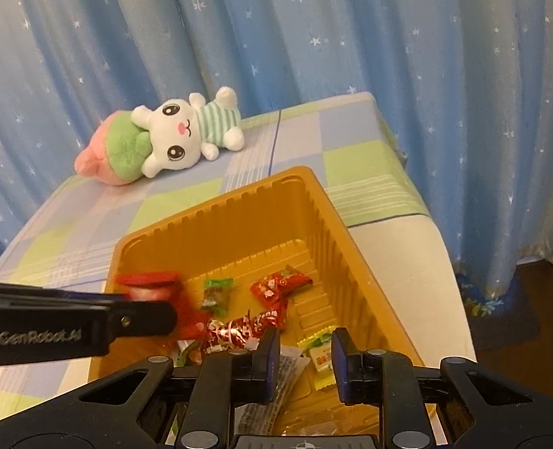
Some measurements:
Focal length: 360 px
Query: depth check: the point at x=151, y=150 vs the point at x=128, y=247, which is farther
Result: point at x=151, y=150
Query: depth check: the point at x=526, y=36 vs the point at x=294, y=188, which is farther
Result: point at x=526, y=36
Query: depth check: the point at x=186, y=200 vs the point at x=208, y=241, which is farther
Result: point at x=186, y=200
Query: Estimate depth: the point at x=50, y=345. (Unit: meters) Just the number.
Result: 0.102
